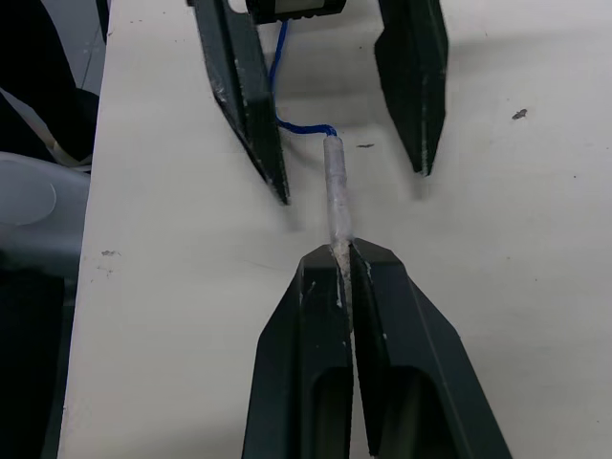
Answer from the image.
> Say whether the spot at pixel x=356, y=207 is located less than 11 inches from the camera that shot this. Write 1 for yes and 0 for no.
1
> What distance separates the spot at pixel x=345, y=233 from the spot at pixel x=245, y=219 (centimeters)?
That's roughly 3.6 centimeters.
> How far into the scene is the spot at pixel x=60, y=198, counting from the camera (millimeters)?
302 millimeters, roughly.
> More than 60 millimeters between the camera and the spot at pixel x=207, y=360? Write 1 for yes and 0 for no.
1
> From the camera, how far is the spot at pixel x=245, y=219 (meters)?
It's roughly 0.126 meters from the lens.
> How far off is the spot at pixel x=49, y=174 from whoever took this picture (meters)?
Approximately 0.306 meters.
